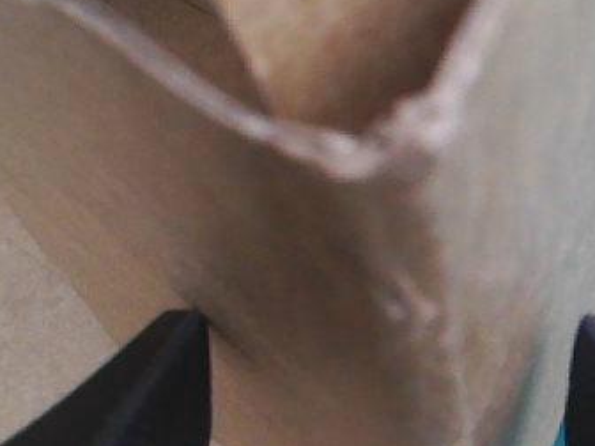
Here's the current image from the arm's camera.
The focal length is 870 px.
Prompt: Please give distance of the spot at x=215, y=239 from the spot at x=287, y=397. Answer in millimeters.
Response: My estimate is 49 mm.

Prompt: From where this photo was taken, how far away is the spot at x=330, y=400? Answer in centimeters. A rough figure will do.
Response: It's 12 cm away.

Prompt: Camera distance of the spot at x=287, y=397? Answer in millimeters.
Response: 135 mm from the camera.

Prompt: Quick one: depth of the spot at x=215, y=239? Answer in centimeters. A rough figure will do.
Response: 9 cm.

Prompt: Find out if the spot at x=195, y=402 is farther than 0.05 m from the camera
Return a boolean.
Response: true

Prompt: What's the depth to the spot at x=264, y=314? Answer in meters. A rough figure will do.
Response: Maybe 0.10 m.

